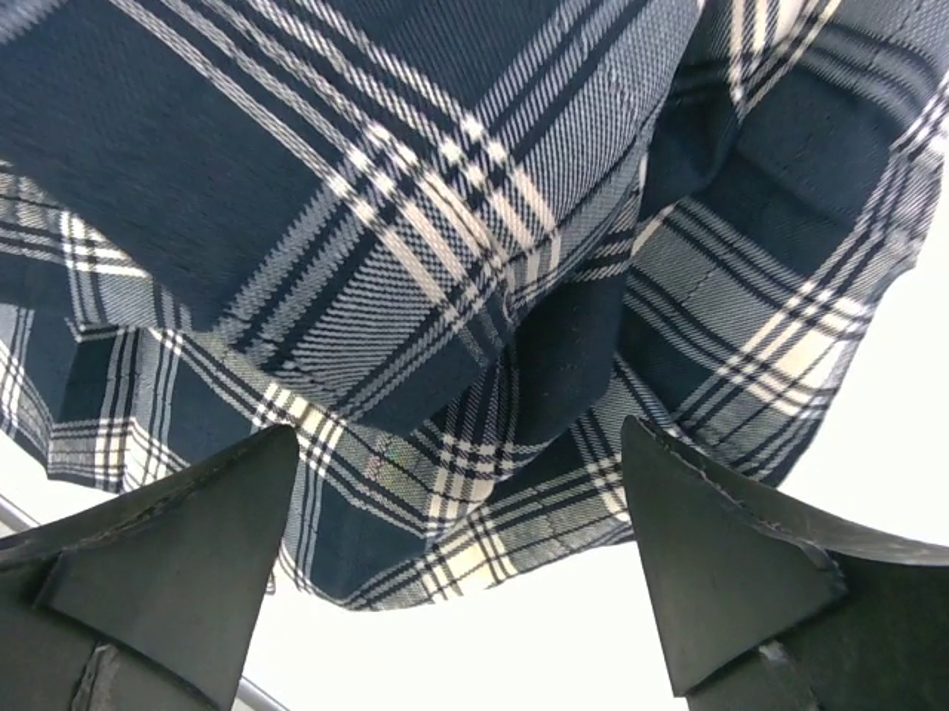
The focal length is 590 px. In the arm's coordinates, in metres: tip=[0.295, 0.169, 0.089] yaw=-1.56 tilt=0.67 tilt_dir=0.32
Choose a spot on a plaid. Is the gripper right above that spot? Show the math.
Plaid: pixel (670, 156)
Where the gripper would land: (493, 387)
Offset right in the image ≈ 0.051 m
Offset up in the image ≈ 0.070 m
Image right, in the arm's axes = (cos(yaw), sin(yaw)) = (cos(-1.56), sin(-1.56)) = (0.011, -1.000)
Image up, in the arm's axes = (-sin(yaw), cos(yaw)) = (1.000, 0.011)
Move = offset right · image right + offset up · image up = 0.051 · (0.011, -1.000) + 0.070 · (1.000, 0.011) = (0.071, -0.050) m
New position = tip + move = (0.295, 0.169) + (0.071, -0.050) = (0.366, 0.119) m
Length of the move = √(0.071² + (-0.050)²) = 0.087 m
Lined up (within 0.02 m)? 0.087 ≥ 0.02, so no
